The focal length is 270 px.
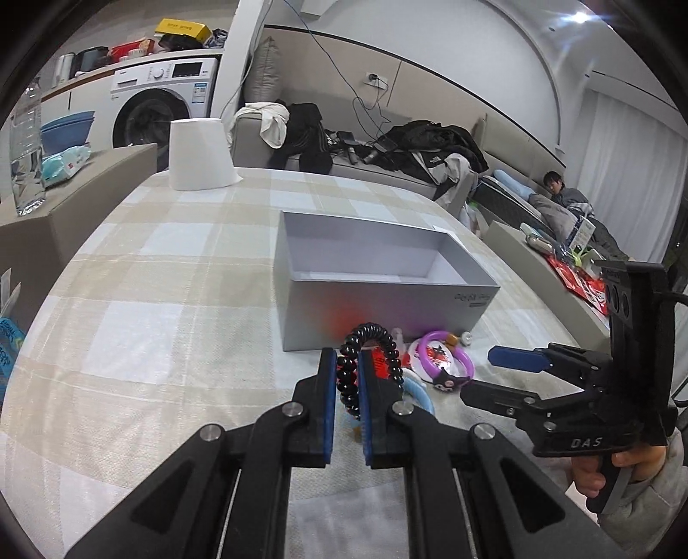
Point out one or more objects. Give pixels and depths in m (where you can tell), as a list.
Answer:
- open grey box [387, 310]: 0.182 m
- water bottle [26, 146]
- white paper roll [198, 155]: 0.333 m
- black coiled bracelet [367, 335]

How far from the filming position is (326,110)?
1.456 m

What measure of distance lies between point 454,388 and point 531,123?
306.5cm

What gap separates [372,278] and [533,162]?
295.7 centimetres

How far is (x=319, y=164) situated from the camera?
1.104 m

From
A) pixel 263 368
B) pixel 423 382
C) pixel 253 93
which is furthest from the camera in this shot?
pixel 253 93

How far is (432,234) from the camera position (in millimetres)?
270

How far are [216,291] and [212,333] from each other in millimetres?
48

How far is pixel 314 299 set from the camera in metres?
0.157

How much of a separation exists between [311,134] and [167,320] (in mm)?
1279

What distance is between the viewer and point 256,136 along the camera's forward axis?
0.941 metres

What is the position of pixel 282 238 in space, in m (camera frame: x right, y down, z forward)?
(-0.045, -0.041, 0.189)

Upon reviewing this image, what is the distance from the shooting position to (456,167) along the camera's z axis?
125.7cm

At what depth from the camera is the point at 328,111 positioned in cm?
146.6

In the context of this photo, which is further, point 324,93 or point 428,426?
point 324,93

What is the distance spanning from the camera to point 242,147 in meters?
0.964

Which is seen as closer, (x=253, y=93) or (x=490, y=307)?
(x=490, y=307)

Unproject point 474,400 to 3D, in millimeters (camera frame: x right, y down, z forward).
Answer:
(83, 68, 145)
